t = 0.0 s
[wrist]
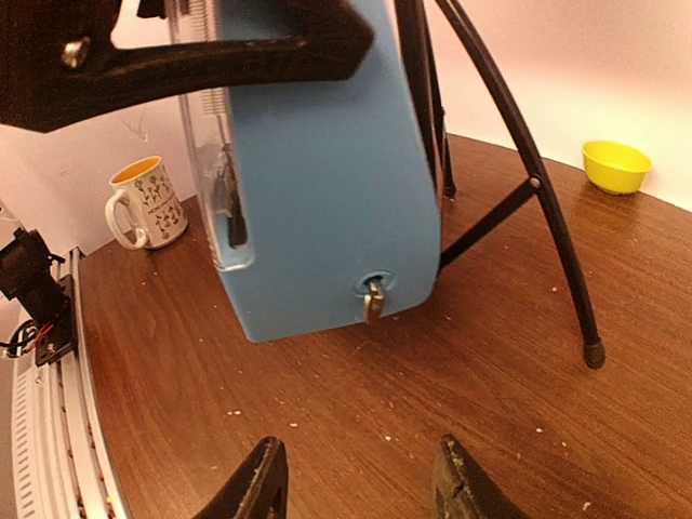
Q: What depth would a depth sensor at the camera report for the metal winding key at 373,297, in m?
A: Approximately 0.162m.
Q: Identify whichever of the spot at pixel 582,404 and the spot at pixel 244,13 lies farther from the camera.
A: The spot at pixel 582,404.
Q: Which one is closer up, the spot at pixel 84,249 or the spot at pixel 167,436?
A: The spot at pixel 167,436.
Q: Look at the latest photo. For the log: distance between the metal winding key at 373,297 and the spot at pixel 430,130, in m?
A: Approximately 0.160m.
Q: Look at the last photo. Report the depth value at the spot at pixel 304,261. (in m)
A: Approximately 0.141m.
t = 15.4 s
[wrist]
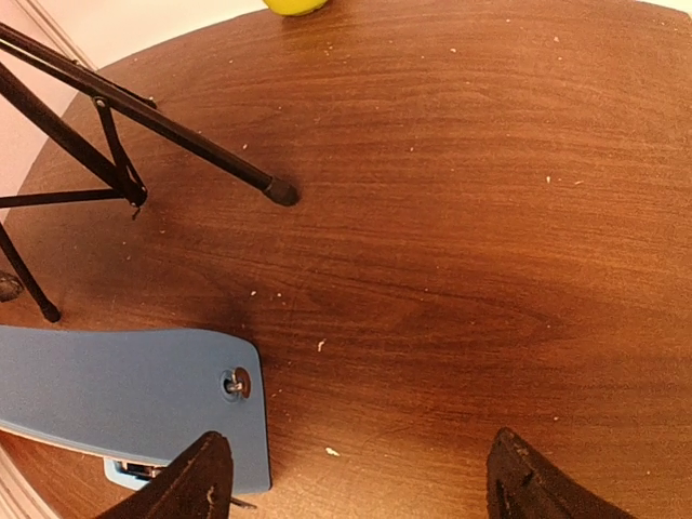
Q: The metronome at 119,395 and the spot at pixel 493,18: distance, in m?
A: Approximately 0.455m.
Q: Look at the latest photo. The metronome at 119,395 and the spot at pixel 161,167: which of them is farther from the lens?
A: The spot at pixel 161,167.
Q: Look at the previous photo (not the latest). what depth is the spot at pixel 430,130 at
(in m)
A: Approximately 0.263m.
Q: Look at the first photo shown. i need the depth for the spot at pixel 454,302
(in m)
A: Approximately 0.333m.
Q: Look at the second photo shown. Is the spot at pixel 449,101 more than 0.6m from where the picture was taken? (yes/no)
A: No.
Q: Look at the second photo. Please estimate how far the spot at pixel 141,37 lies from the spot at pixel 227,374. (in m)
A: Approximately 0.715m.
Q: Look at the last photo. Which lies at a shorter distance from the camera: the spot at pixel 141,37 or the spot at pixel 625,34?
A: The spot at pixel 625,34.
